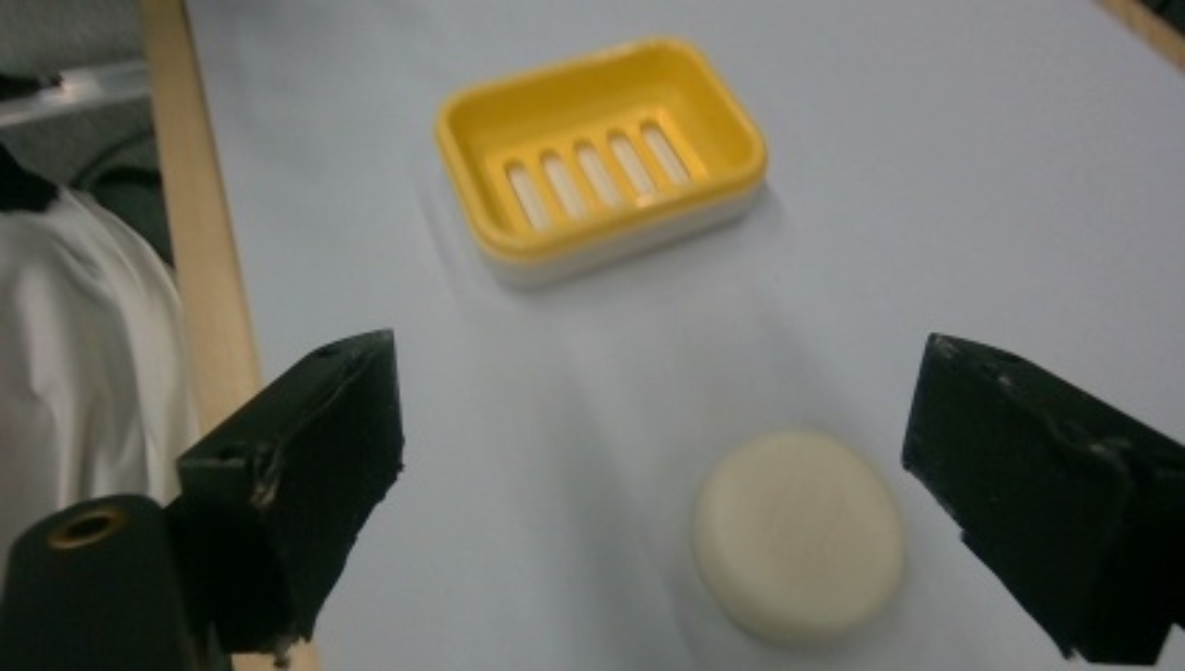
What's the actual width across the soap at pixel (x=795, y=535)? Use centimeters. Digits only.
6.6
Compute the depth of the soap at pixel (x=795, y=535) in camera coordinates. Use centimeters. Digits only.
18.6
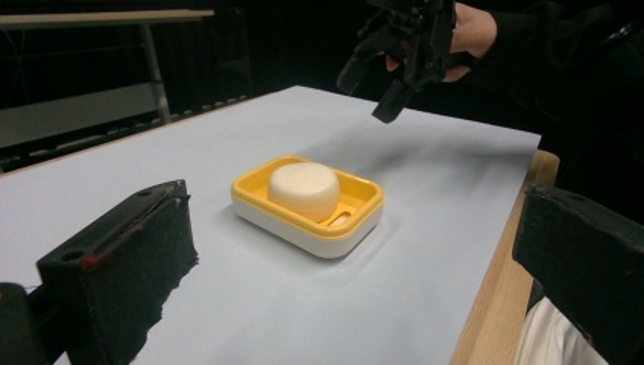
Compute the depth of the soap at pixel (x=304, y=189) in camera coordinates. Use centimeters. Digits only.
28.6
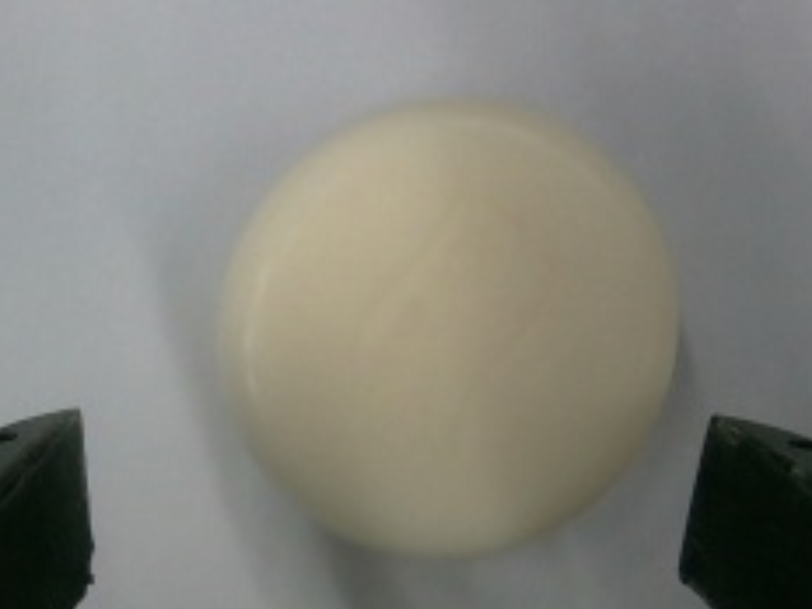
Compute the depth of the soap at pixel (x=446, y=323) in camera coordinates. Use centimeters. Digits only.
10.3
